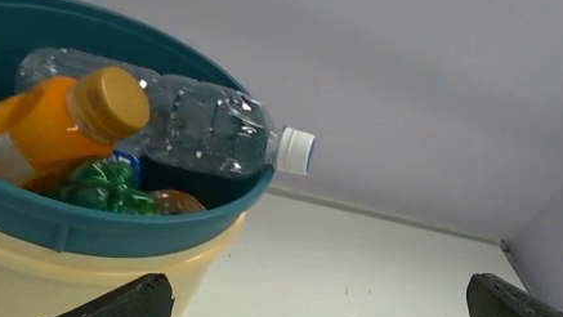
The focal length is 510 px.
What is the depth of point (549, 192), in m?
1.05
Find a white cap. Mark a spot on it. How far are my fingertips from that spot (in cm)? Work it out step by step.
Where the fingertips would meet: pixel (317, 282), depth ≈ 14.9 cm
White cap: pixel (295, 152), depth ≈ 33.3 cm
Ahead = object depth − fingertip depth = 33.3 − 14.9 = 18.4 cm
Right of the fingertips ≈ -2.2 cm
Down from the fingertips ≈ -6.6 cm
Total distance = √(ahead² + right² + down²) = √(18.4² + (-2.2)² + (-6.6)²) = 19.7 cm
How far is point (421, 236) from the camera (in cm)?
96.6
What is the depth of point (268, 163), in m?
0.34
